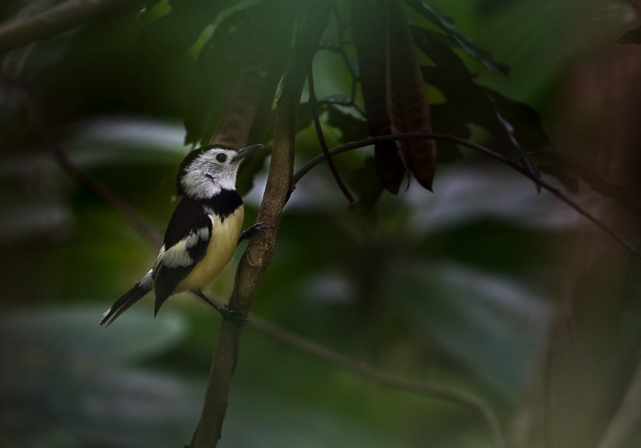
the thin twig at column 322, row 137 end-to-end length:
2.9 inches
estimated width of the thin twig at column 322, row 137:
0.1 inches
